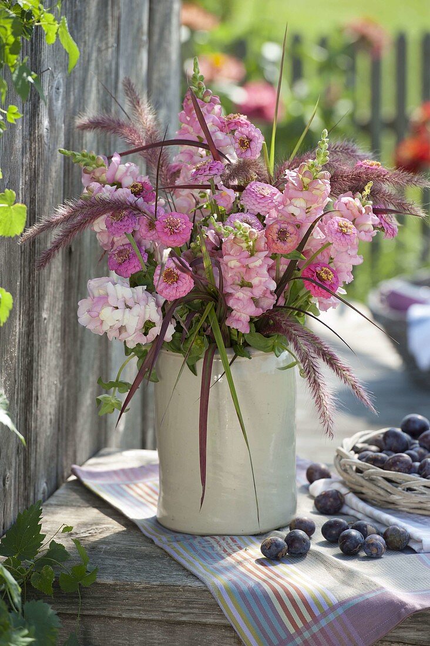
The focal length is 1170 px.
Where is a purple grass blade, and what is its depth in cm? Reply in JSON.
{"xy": [205, 414], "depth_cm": 148.7}
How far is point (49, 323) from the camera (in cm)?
174.9
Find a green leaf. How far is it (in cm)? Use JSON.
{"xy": [68, 43], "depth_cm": 142.8}
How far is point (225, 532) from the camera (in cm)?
163.0
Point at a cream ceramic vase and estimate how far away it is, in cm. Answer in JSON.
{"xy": [228, 446], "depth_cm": 160.6}
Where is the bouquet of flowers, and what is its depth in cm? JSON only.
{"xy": [223, 241], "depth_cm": 149.1}
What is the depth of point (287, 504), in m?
1.670
